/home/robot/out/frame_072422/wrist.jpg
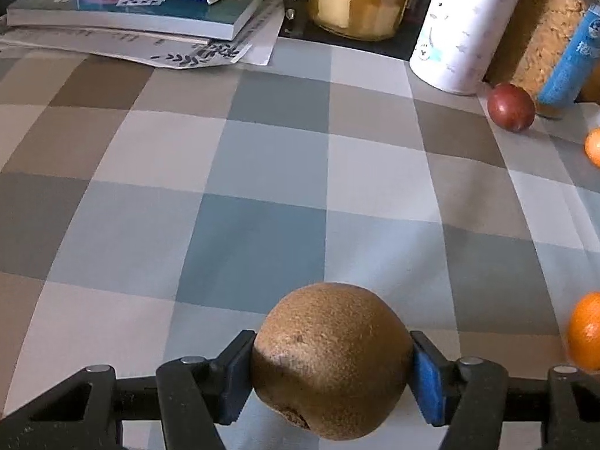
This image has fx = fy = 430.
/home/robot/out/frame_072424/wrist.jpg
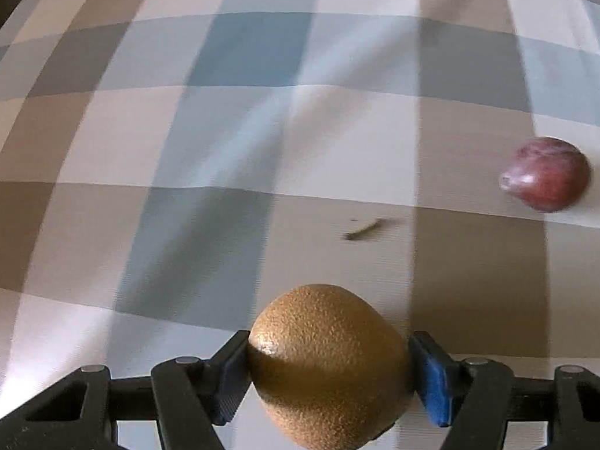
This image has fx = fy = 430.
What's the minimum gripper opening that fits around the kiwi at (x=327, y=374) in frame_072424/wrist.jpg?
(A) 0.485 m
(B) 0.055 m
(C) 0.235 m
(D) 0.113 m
(B)
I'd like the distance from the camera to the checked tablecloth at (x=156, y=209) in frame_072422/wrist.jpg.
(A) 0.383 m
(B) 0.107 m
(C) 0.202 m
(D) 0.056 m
(C)
